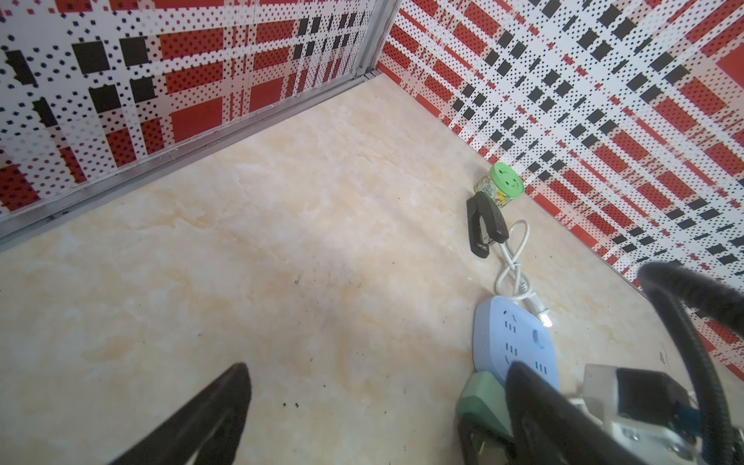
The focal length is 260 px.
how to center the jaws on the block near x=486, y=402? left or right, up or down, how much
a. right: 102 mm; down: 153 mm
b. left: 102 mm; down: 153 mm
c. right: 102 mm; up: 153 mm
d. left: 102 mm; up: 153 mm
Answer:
a
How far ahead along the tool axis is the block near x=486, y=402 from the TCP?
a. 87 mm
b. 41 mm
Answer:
a
